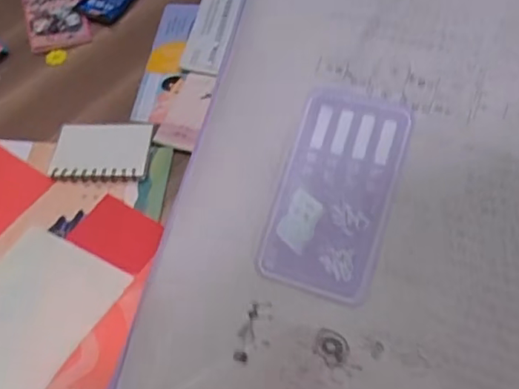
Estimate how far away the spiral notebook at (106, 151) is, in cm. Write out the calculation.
Endpoints: (53, 151), (149, 150)
True size ≈ 12.7 cm
Apparent size = √((149 − 53)² + (151 − 150)²) = 96 px
Focal length ≈ 580 px
Depth = focal length × true size / apparent size = 580 × 12.7 / 96 = 76.7 cm
